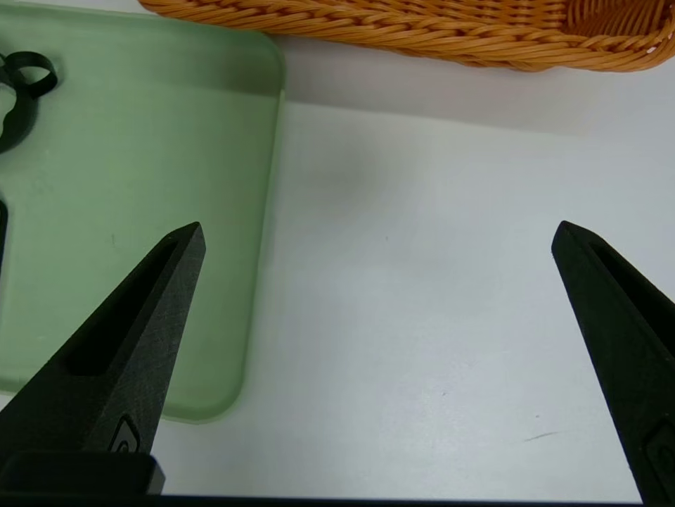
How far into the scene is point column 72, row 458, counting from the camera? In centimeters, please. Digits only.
5.6

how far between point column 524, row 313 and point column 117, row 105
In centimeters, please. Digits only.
31.7

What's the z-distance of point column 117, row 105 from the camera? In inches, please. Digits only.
12.7

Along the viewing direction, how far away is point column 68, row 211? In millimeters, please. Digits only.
320

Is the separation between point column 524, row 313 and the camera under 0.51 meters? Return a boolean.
true

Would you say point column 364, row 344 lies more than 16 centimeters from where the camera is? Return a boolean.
true

